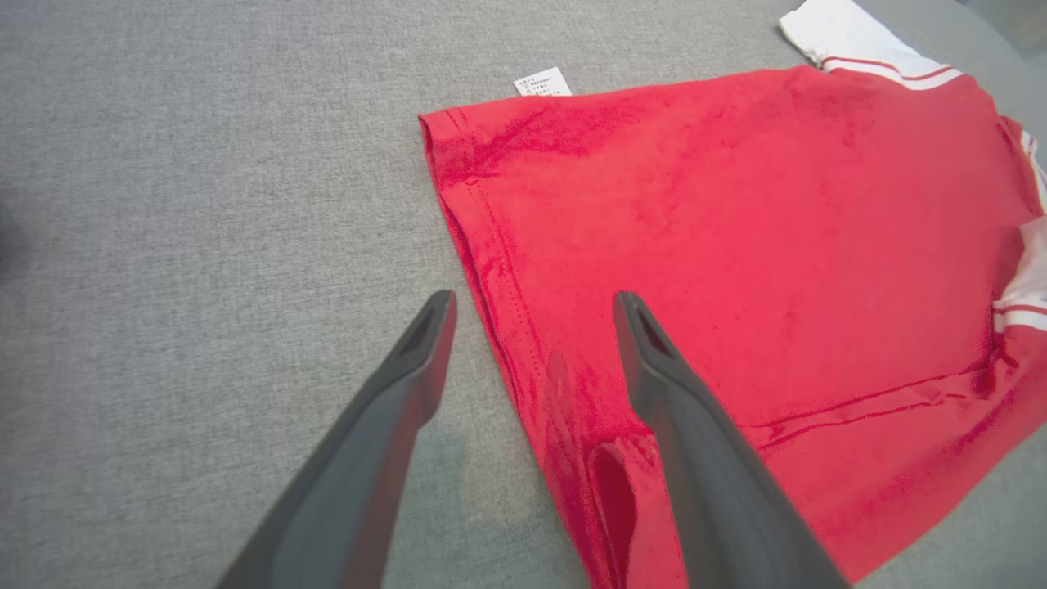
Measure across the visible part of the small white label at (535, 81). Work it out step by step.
True span ≈ 2.7 cm
Endpoints: (514, 81), (565, 81)
Span in the image = 565 - 514 = 51 px
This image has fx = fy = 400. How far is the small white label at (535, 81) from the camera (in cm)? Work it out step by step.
Depth = focal length * true span / span in the image = 400 * 2.7 / 51 = 21.2 cm
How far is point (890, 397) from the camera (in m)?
0.188
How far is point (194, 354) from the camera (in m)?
0.137
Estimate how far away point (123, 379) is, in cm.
13.0
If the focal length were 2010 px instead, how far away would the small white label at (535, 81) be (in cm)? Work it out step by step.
Depth = focal length * true span / span in the image = 2010 * 2.7 / 51 = 106.4 cm
